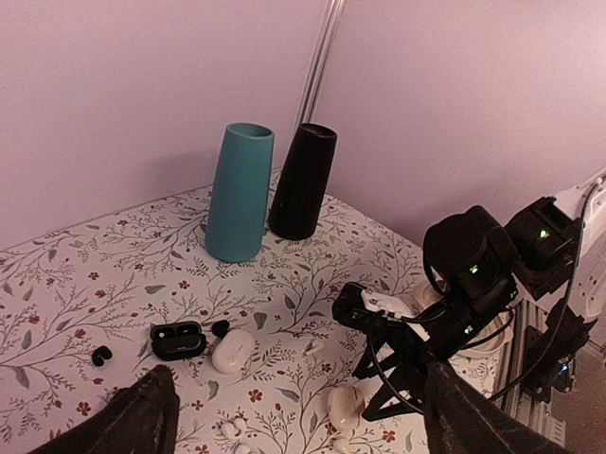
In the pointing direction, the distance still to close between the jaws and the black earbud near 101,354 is 15 centimeters.
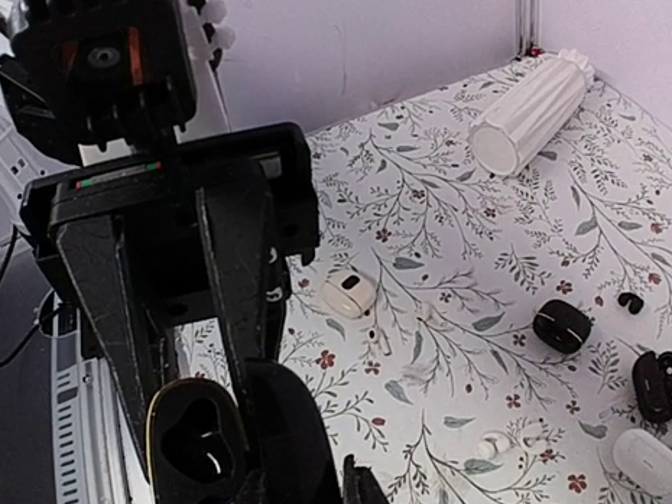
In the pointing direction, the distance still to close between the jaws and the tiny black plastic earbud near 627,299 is 28 centimeters.
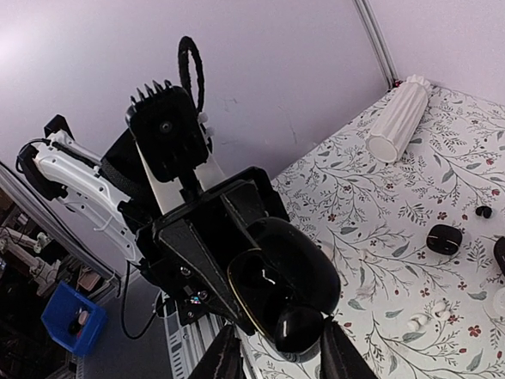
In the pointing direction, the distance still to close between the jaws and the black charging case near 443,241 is 24 centimeters.
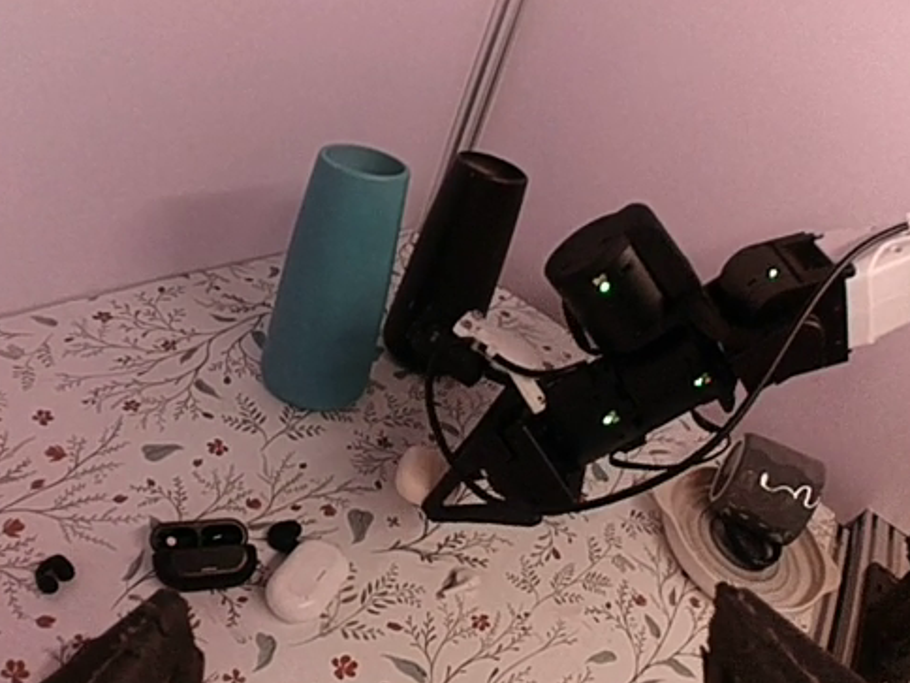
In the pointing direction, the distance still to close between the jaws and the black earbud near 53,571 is 15 centimeters.
